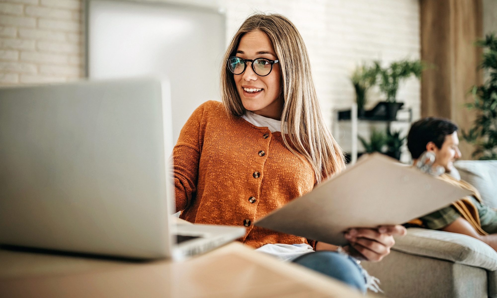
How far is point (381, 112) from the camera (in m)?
3.53
